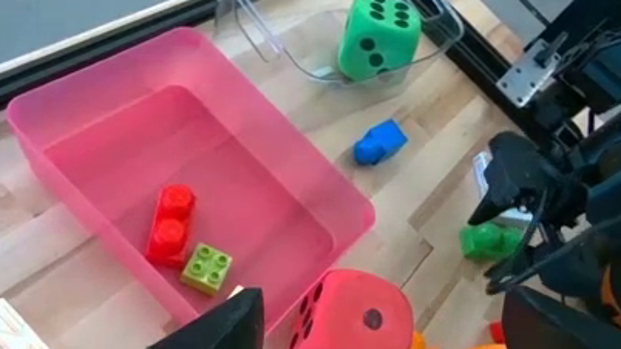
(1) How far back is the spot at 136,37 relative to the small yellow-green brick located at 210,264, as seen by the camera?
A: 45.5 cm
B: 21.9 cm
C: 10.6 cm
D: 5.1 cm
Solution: C
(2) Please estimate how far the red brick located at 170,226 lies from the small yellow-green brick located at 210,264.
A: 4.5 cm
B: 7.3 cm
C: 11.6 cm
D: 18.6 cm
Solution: A
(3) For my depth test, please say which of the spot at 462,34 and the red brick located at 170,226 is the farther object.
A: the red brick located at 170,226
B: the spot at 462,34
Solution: B
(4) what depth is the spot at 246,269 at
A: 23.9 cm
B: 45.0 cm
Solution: B
